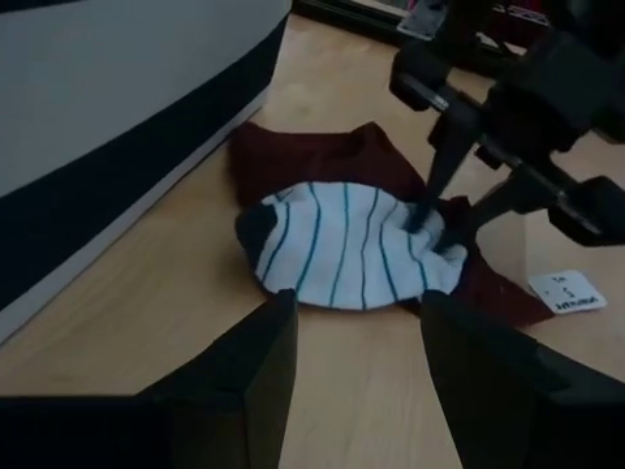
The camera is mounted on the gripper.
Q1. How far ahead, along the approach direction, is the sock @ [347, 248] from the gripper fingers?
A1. roughly 15 cm

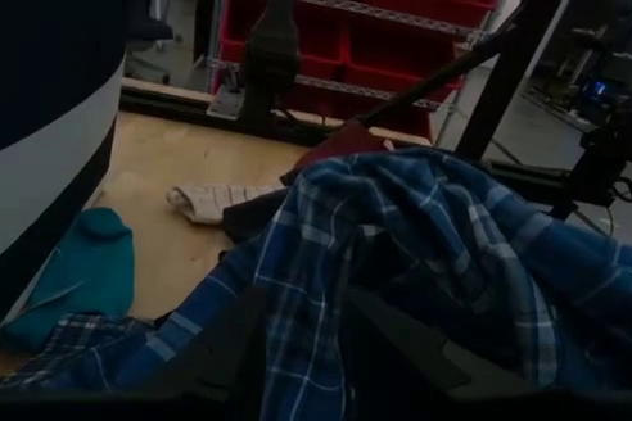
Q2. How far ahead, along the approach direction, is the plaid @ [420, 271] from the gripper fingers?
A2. roughly 6 cm

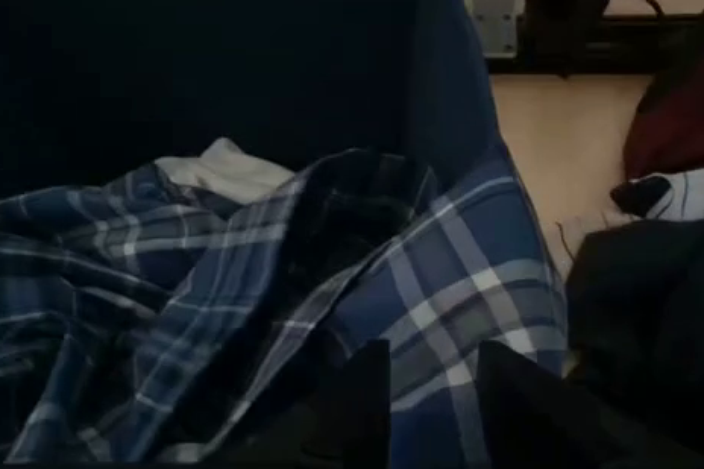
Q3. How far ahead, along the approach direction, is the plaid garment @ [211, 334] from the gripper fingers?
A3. roughly 6 cm

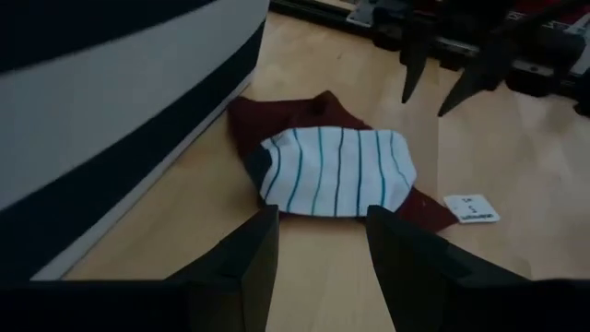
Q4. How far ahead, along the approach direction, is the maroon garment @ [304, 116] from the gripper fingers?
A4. roughly 23 cm

